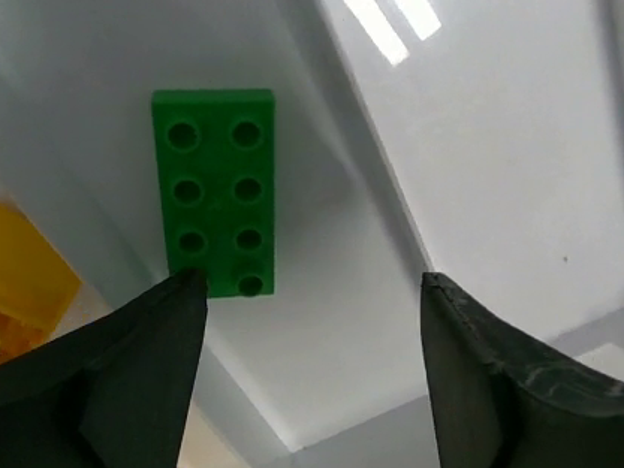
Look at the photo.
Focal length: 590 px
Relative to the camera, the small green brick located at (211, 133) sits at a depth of 15 centimeters.
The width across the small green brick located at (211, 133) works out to 3 centimeters.
